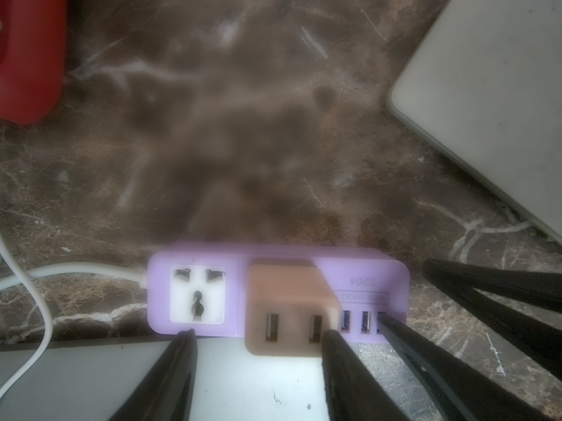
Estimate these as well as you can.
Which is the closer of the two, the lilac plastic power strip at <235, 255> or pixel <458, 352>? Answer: the lilac plastic power strip at <235, 255>
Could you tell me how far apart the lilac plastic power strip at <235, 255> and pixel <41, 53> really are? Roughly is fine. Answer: 161 mm
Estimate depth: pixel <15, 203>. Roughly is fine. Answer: 152 mm
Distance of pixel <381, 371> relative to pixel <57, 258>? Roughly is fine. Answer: 254 mm
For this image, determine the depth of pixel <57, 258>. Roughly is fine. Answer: 158 mm
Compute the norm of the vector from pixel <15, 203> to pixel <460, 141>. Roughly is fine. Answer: 312 mm
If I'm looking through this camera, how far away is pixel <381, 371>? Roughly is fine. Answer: 186 mm
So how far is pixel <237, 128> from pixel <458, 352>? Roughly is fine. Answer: 225 mm
